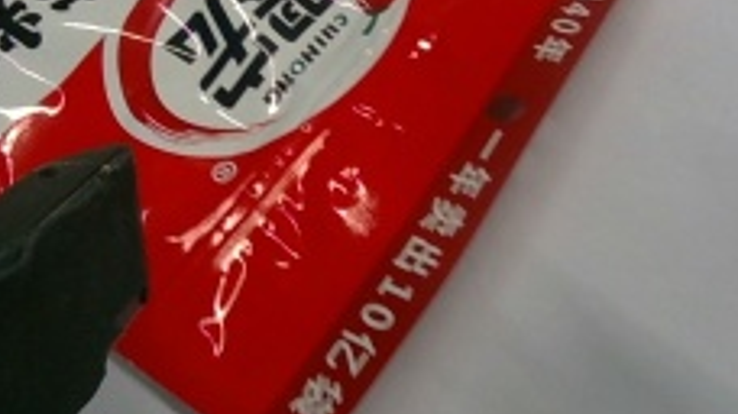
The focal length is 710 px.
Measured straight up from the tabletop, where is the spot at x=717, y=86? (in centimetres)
It's 0.0 centimetres up.
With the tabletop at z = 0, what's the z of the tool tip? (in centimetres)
The tips are 3.6 centimetres up.
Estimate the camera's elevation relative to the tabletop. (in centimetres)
It's 13.5 centimetres up.
